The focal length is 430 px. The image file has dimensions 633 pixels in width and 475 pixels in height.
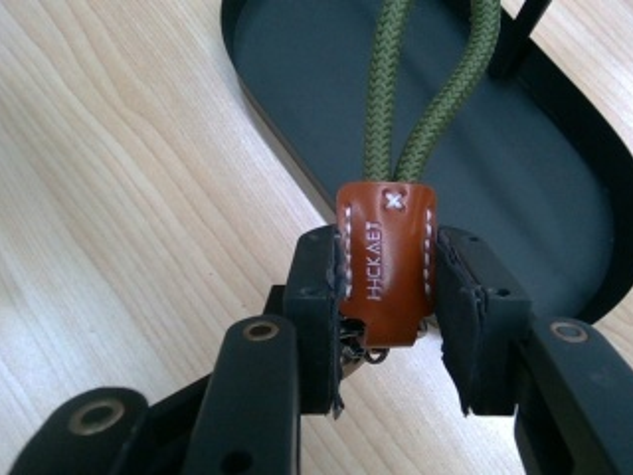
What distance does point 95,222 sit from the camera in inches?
10.36

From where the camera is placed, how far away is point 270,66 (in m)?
0.28

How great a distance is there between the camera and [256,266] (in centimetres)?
25.3

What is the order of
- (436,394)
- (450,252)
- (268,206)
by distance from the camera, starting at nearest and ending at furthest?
1. (450,252)
2. (436,394)
3. (268,206)

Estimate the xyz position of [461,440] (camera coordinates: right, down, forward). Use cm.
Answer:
(7.9, 11.0, 22.7)

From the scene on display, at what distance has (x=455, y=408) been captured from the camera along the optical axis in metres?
0.23

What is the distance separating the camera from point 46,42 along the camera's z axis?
11.45 inches

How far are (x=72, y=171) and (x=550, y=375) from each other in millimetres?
284

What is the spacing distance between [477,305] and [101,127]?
0.886 ft

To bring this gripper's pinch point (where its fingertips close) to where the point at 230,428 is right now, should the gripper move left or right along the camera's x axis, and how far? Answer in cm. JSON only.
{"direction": "left", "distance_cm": 2.8}

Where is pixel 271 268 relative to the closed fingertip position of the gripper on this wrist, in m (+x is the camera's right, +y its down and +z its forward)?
(-0.043, 0.011, 0.141)

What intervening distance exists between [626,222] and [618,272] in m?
0.03

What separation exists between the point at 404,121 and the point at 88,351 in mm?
227

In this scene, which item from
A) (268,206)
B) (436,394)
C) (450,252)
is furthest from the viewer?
(268,206)

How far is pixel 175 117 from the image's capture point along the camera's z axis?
27.5cm

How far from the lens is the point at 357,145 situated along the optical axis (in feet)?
0.87

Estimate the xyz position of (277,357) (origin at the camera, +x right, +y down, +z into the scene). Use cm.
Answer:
(-0.6, 1.8, 6.6)

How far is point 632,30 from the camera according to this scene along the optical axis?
10.82 inches

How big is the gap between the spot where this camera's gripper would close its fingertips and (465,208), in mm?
160

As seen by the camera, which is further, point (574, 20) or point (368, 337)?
point (574, 20)

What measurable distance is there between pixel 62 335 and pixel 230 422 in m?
0.24

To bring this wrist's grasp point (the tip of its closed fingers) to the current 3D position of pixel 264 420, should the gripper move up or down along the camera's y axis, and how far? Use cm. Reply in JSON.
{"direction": "down", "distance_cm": 1.6}

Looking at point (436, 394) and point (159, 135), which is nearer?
point (436, 394)

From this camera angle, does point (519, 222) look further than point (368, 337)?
Yes

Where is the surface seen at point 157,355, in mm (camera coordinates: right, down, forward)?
(-87, 65, 245)

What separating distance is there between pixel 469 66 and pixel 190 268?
195mm

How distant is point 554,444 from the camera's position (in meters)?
0.06
